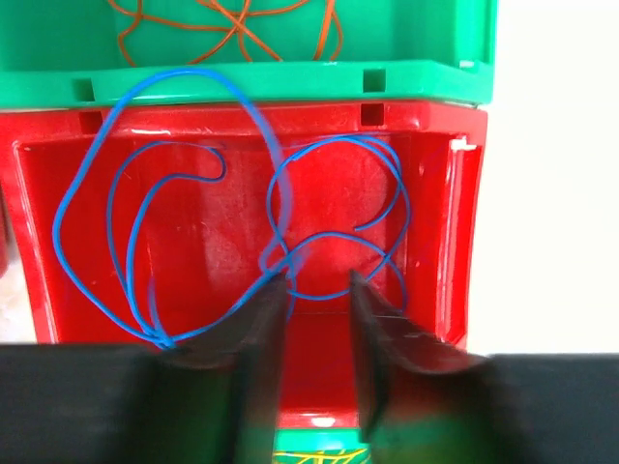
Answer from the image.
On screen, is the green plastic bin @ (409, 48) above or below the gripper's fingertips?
above
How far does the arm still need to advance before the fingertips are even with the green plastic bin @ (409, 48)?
3.6 inches
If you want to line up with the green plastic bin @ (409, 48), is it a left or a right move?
right
